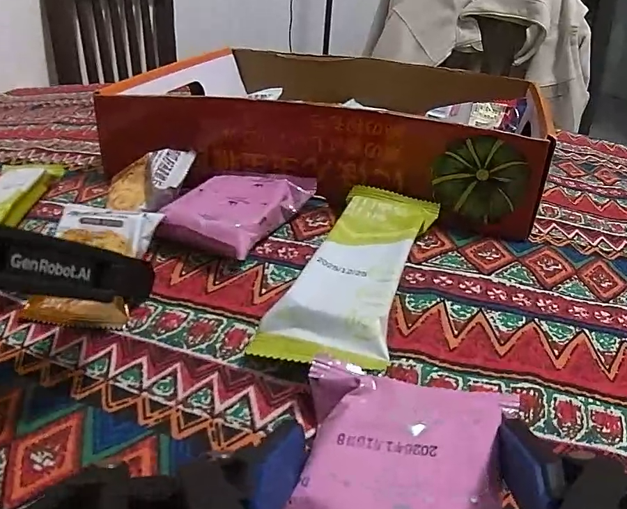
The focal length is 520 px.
Prompt: I need to know: is the point at (76, 101) over 50 inches from the camera?
[A] Yes
[B] No
Response: B

Prompt: depth from camera for the point at (208, 356)
[A] 4 inches
[B] 8 inches
Response: B

Prompt: Give an estimate of the distance between the point at (375, 68) and the point at (103, 244).
[A] 14 inches
[B] 5 inches
[C] 7 inches
[D] 10 inches
Response: A

Prompt: With the point at (226, 216) as zero, what's the depth of the point at (375, 68)?
[A] 8 inches
[B] 5 inches
[C] 13 inches
Response: A

Prompt: Would the point at (260, 358) be farther from the viewpoint than the point at (502, 45)?
[A] No
[B] Yes
Response: A

Prompt: Estimate depth: the point at (103, 244).
[A] 5 inches
[B] 2 inches
[C] 10 inches
Response: C

